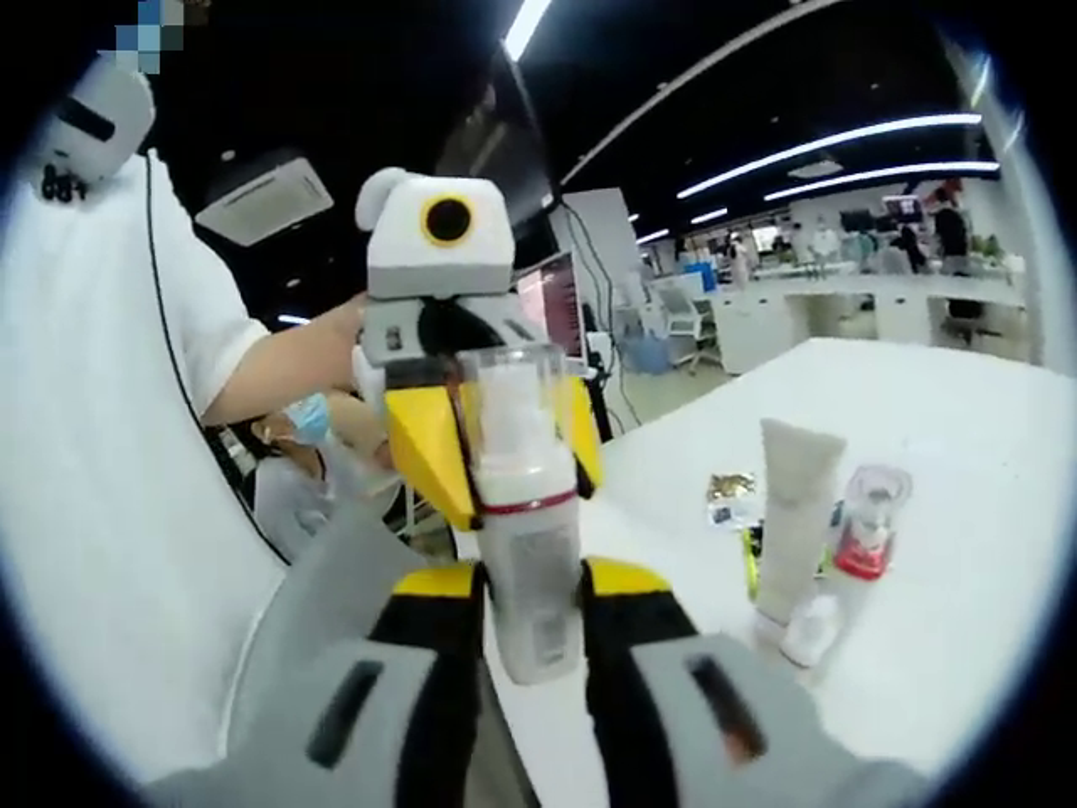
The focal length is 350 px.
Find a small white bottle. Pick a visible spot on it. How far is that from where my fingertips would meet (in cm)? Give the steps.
Where the fingertips would meet: at (564, 545), depth ≈ 12.8 cm
Small white bottle: at (514, 399), depth ≈ 8.1 cm
Forward = object depth - fingertip depth = 8.1 - 12.8 = -4.7 cm
Right of the fingertips ≈ -1.6 cm
Down from the fingertips ≈ -5.6 cm
Distance = √(forward² + right² + down²) = √((-4.7)² + (-1.6)² + (-5.6)²) = 7.5 cm
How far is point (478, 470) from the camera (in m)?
0.085
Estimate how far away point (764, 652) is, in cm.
18.0
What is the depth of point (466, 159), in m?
0.641
